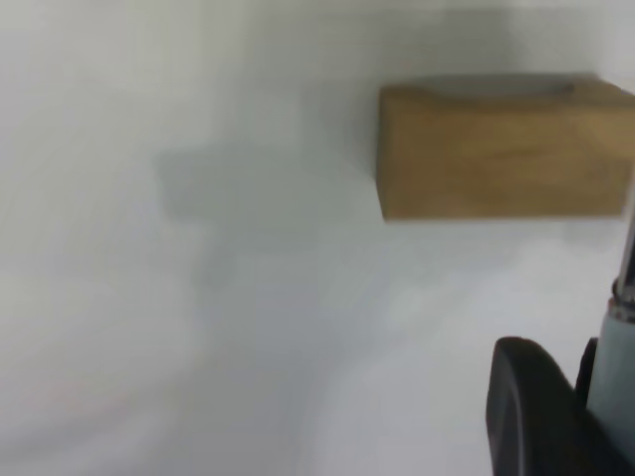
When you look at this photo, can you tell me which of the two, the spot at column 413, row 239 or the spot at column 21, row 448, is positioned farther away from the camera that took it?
spot at column 21, row 448

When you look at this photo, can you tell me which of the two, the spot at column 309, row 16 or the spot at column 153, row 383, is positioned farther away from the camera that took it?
spot at column 153, row 383

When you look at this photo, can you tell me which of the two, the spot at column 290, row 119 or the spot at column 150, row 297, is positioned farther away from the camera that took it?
spot at column 150, row 297

